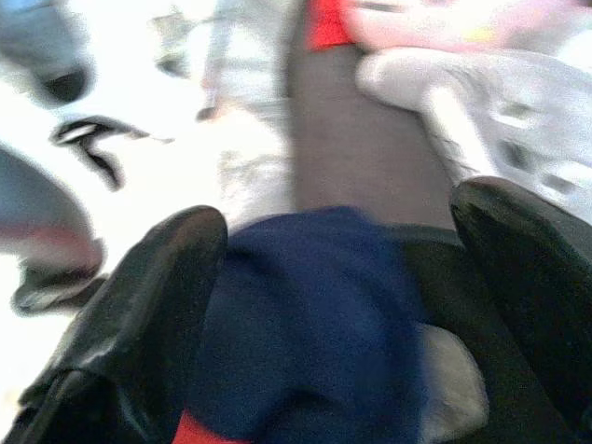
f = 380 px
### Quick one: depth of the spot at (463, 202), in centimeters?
10.0

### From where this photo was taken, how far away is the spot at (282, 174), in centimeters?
107.1

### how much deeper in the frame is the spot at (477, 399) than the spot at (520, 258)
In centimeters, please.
18.7

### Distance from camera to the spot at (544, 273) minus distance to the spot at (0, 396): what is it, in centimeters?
-61.2

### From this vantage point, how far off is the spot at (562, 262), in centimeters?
6.4

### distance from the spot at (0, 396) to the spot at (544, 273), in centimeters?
89.0

